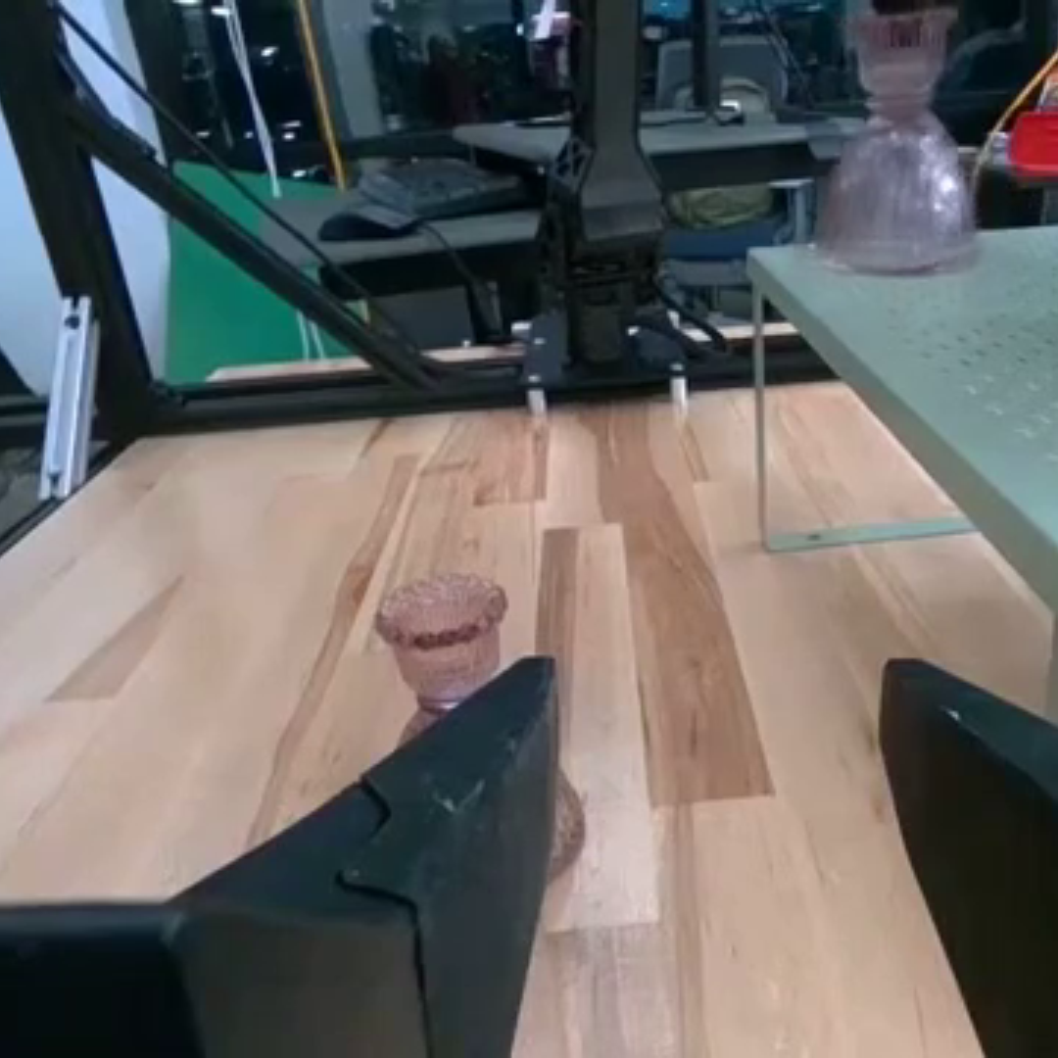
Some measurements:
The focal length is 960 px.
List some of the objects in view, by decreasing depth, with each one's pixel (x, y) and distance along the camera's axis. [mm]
black computer mouse: [360, 221]; 1135 mm
pink glass candle holder: [897, 198]; 362 mm
pink glass candle holder: [442, 633]; 274 mm

